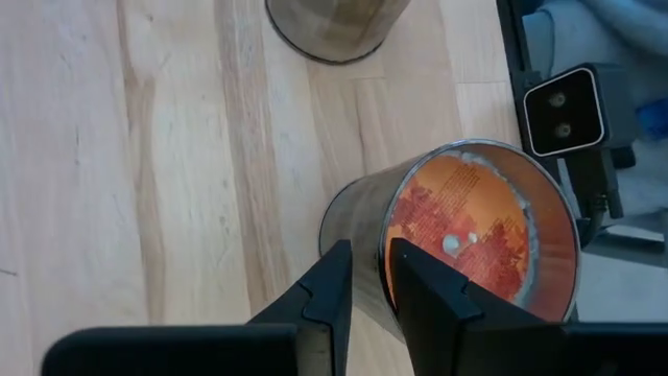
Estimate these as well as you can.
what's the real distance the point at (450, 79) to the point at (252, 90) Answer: 119 mm
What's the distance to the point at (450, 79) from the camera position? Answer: 207 mm
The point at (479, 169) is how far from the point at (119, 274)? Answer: 165 mm
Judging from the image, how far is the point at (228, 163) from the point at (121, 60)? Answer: 72 mm
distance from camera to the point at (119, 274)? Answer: 156 mm
